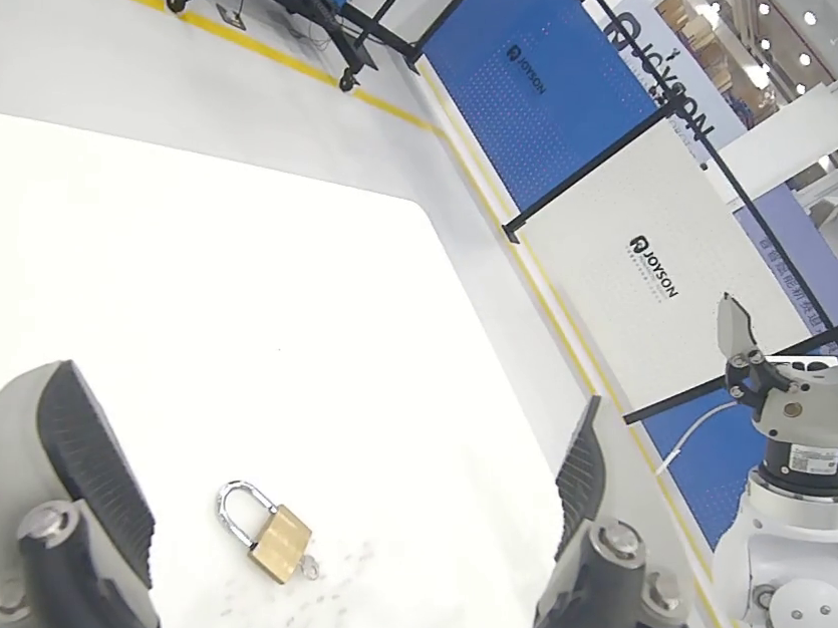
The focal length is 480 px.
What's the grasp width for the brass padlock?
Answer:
I'd estimate 4.1 cm.
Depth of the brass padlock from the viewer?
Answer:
Its depth is about 34.2 cm.
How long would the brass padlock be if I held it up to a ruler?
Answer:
close to 9.8 cm
